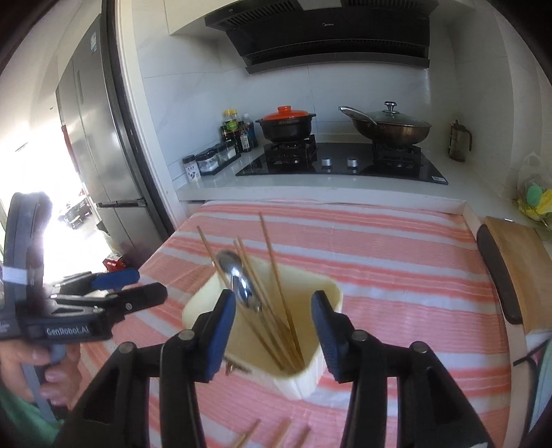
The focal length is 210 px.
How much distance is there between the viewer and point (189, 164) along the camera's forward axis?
0.768 meters

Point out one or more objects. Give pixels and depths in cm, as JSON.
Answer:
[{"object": "cream holder", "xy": [309, 371], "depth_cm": 16.3}, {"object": "steel spoon", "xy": [237, 278], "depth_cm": 27.5}]

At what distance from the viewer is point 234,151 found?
0.980m

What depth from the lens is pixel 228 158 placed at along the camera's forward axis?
0.937 metres

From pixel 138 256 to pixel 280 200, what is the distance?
116.6cm

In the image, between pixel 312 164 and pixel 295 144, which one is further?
pixel 295 144

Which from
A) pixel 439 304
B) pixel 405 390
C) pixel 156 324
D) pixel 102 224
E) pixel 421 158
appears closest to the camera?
pixel 405 390

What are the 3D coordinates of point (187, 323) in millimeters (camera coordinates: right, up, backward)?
(-100, -101, -222)

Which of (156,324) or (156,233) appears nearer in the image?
(156,324)

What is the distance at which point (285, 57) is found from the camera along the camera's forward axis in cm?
71.5

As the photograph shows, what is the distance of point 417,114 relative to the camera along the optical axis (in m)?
0.717

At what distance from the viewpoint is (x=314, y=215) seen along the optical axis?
0.556m

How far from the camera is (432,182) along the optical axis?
0.503 m

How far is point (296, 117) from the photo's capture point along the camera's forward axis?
2.295 ft

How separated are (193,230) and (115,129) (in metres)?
0.604

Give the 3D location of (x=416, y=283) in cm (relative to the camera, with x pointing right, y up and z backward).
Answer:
(26.6, -8.3, -32.0)

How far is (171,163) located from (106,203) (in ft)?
2.417

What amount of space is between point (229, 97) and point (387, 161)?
3.017 ft
